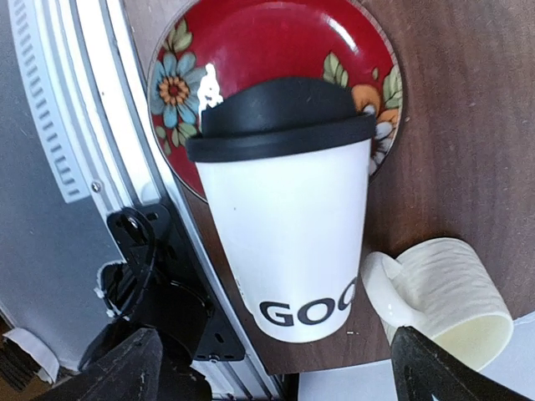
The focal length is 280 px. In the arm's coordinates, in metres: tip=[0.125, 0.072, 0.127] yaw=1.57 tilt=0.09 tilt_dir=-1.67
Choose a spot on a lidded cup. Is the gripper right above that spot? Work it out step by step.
Lidded cup: at (288, 225)
Spot straight below the gripper: (283, 277)
Gap right in the picture: about 0.002 m
Gap up in the picture: about 0.029 m
Picture right, in the arm's axes = (cos(yaw), sin(yaw)) = (cos(1.57), sin(1.57)) = (0.001, 1.000)
Picture up, in the arm's axes = (-sin(yaw), cos(yaw)) = (-1.000, 0.001)
Move = gap right * picture right + gap up * picture up = 0.002 * (0.001, 1.000) + 0.029 * (-1.000, 0.001) = (-0.029, 0.002) m
New position = tip + move = (0.125, 0.072) + (-0.029, 0.002) = (0.096, 0.074) m
Length of the move = sqrt((-0.029)^2 + 0.002^2) = 0.029 m
Lined up (within 0.02 m)? 0.029 >= 0.02, so no
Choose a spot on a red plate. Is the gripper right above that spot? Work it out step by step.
Red plate: at (251, 46)
Spot straight below the gripper: (283, 277)
Gap right in the picture: about -0.022 m
Gap up in the picture: about 0.111 m
Picture right, in the arm's axes = (cos(yaw), sin(yaw)) = (cos(1.57), sin(1.57)) = (0.001, 1.000)
Picture up, in the arm's axes = (-sin(yaw), cos(yaw)) = (-1.000, 0.001)
Move = gap right * picture right + gap up * picture up = -0.022 * (0.001, 1.000) + 0.111 * (-1.000, 0.001) = (-0.111, -0.022) m
New position = tip + move = (0.125, 0.072) + (-0.111, -0.022) = (0.014, 0.050) m
Length of the move = sqrt((-0.111)^2 + (-0.022)^2) = 0.113 m
Lined up (within 0.02 m)? 0.113 >= 0.02, so no
